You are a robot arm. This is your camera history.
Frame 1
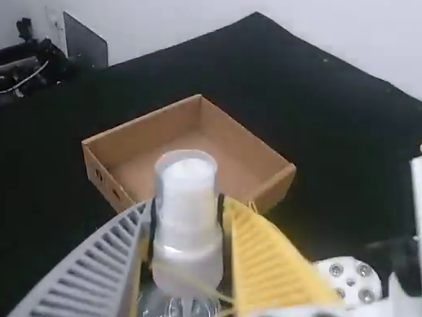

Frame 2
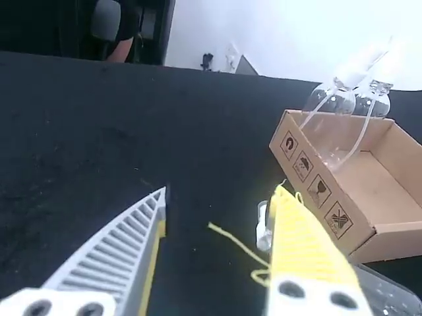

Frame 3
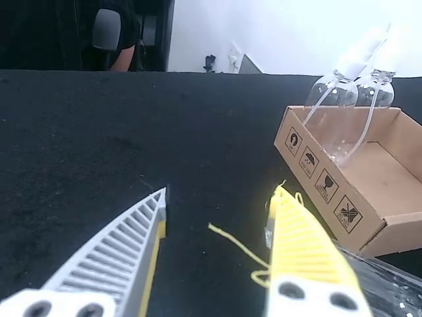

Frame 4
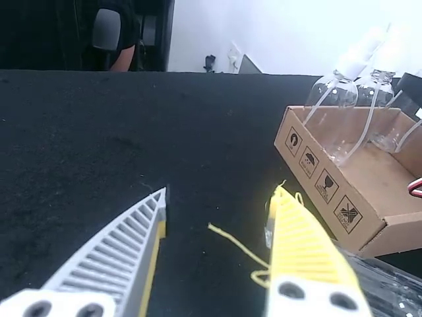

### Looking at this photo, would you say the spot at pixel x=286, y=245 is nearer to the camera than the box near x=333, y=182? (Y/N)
Y

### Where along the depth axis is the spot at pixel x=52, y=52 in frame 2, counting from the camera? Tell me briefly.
Estimated at 693mm.

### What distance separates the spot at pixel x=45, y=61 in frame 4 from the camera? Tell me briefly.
699mm from the camera.

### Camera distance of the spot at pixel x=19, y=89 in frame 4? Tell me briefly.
Maybe 384mm.

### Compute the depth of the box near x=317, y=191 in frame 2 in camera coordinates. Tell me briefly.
275mm.

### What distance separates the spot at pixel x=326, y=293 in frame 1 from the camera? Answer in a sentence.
That's 86mm.

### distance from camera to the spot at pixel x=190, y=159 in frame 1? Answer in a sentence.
I'd estimate 126mm.

